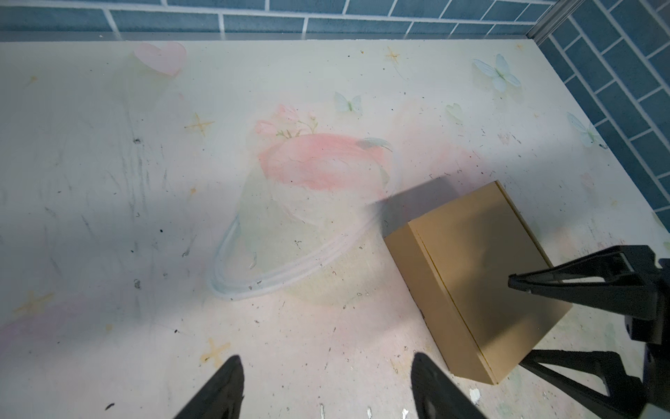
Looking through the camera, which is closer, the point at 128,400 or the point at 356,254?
the point at 128,400

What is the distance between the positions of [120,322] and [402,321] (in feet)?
0.828

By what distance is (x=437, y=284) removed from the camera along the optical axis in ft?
0.715

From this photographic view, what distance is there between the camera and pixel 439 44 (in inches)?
17.33

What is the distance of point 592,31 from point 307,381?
873mm

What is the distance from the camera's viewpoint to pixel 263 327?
8.34 inches

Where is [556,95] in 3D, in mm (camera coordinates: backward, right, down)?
(-510, 498, -262)

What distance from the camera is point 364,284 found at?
0.251 meters

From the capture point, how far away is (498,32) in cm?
54.5

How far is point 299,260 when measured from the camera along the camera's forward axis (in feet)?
0.785

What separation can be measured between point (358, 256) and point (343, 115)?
182mm

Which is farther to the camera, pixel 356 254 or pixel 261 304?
pixel 356 254

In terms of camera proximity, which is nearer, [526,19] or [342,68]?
[342,68]

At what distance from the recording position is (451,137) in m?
0.367

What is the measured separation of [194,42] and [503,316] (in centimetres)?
44.2

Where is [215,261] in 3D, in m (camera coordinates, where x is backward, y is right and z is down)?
(-0.217, -0.104, 0.032)

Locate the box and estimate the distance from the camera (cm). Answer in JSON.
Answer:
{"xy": [478, 261], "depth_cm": 23.2}

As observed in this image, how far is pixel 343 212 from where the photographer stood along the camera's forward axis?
0.886 ft
